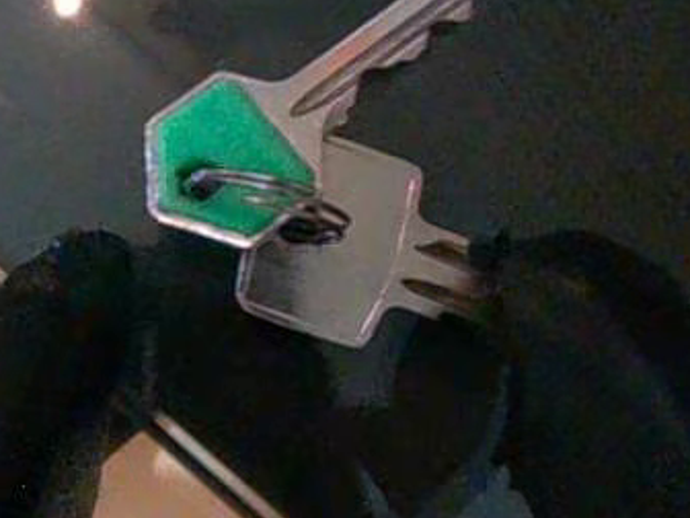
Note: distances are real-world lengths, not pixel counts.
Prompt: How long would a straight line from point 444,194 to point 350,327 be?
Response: 2.1cm

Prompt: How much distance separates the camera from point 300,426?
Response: 10.8cm

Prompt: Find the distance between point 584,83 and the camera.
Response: 11.2cm

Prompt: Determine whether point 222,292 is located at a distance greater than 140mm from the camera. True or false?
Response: false

